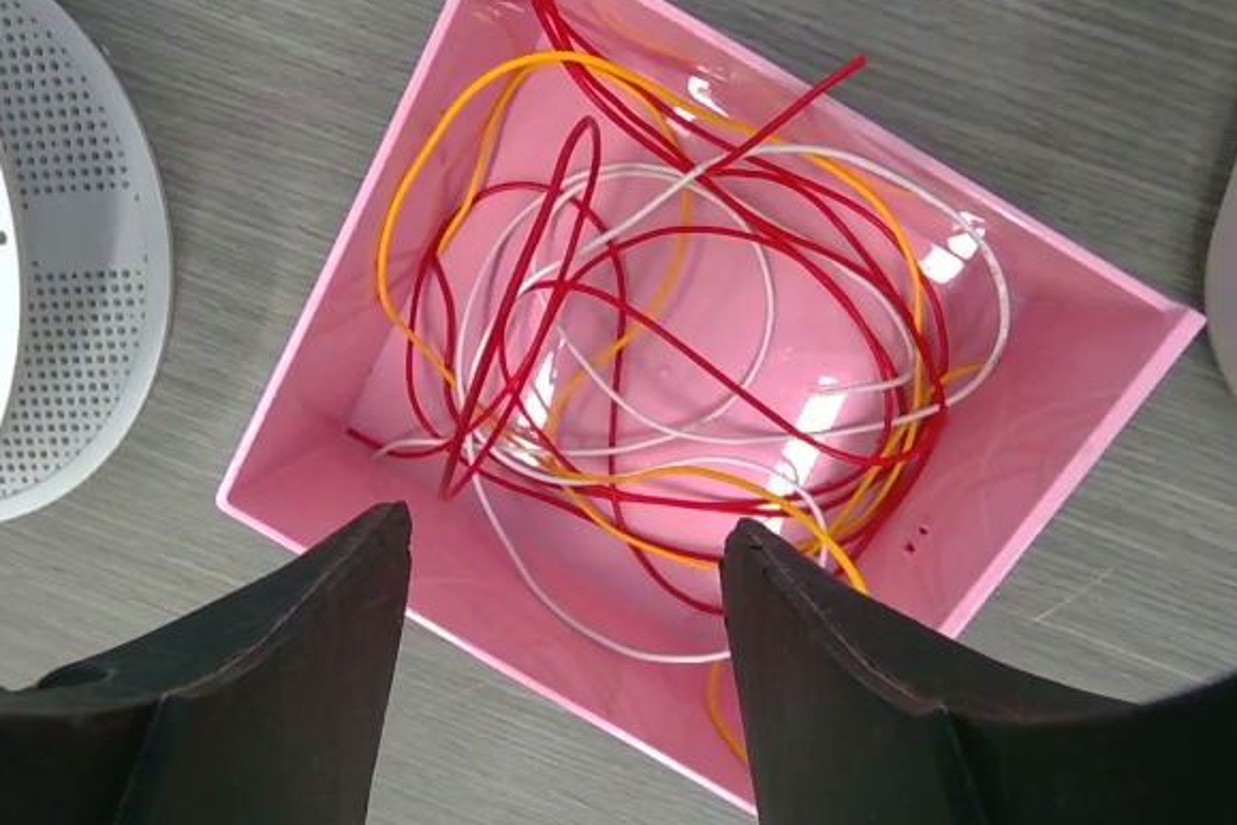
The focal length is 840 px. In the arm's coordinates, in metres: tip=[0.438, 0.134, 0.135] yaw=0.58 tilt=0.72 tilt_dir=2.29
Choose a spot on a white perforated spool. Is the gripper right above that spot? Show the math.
White perforated spool: pixel (77, 159)
Going straight down, the gripper lands at: (613, 432)
Error right in the picture ~ -0.173 m
Error up in the picture ~ 0.085 m
Picture right, in the arm's axes = (cos(yaw), sin(yaw)) = (cos(0.58), sin(0.58)) = (0.836, 0.548)
Picture up, in the arm's axes = (-sin(yaw), cos(yaw)) = (-0.548, 0.836)
Move = error right * picture right + error up * picture up = -0.173 * (0.836, 0.548) + 0.085 * (-0.548, 0.836) = (-0.191, -0.024) m
Target = tip + move = (0.438, 0.134) + (-0.191, -0.024) = (0.247, 0.110) m
Length of the move = sqrt((-0.191)**2 + (-0.024)**2) = 0.193 m
Lined up (within 0.02 m)? 0.193 >= 0.02, so no
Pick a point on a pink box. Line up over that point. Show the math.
Pink box: pixel (1094, 340)
Going straight down, the gripper lands at: (613, 432)
Error right in the picture ~ 0.112 m
Error up in the picture ~ 0.033 m
Picture right, in the arm's axes = (cos(yaw), sin(yaw)) = (cos(0.58), sin(0.58)) = (0.836, 0.548)
Picture up, in the arm's axes = (-sin(yaw), cos(yaw)) = (-0.548, 0.836)
Move = error right * picture right + error up * picture up = 0.112 * (0.836, 0.548) + 0.033 * (-0.548, 0.836) = (0.076, 0.089) m
Target = tip + move = (0.438, 0.134) + (0.076, 0.089) = (0.514, 0.223) m
Length of the move = sqrt(0.076**2 + 0.089**2) = 0.117 m
Lined up already (within 0.02 m)? 0.117 >= 0.02, so no
